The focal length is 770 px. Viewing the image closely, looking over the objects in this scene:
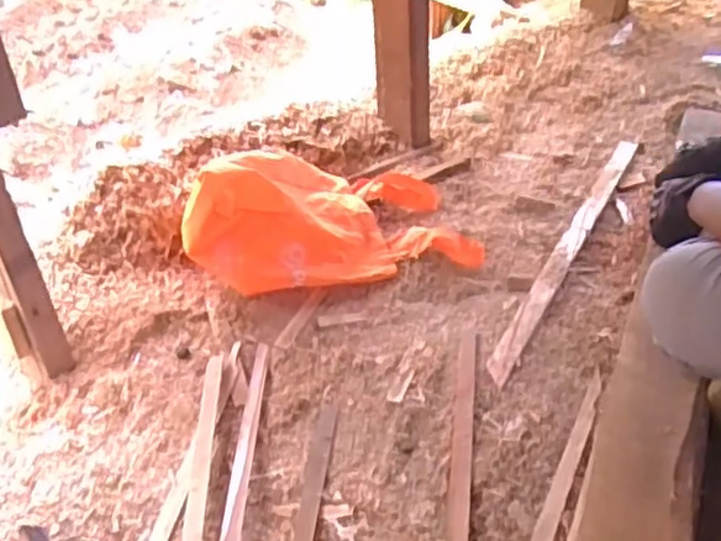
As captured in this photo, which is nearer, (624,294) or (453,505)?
(453,505)

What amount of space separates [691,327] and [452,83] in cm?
110.8

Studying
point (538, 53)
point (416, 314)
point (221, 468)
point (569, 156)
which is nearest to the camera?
point (221, 468)

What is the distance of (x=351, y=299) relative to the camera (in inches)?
50.76

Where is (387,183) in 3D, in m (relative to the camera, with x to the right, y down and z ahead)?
(0.054, -0.176, 1.549)

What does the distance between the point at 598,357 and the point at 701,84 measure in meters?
0.904

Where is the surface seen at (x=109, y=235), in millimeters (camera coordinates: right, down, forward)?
(-428, -60, 1305)

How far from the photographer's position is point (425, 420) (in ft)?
3.398

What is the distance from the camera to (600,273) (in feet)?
4.181

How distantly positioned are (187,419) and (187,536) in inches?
8.01

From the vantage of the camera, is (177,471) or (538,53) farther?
(538,53)

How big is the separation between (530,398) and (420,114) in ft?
2.488

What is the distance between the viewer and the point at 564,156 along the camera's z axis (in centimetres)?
161.5

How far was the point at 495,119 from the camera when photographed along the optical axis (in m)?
1.747

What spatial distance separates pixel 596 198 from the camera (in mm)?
1444

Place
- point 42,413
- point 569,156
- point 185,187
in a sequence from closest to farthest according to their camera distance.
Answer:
point 42,413
point 185,187
point 569,156

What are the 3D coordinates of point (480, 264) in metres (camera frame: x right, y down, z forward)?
(0.209, -0.010, 1.330)

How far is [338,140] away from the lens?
1599 mm

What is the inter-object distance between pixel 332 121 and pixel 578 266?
618mm

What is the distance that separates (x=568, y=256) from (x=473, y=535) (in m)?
0.586

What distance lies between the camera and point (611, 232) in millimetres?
1356

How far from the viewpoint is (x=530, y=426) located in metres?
1.002

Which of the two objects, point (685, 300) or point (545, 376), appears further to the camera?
point (545, 376)
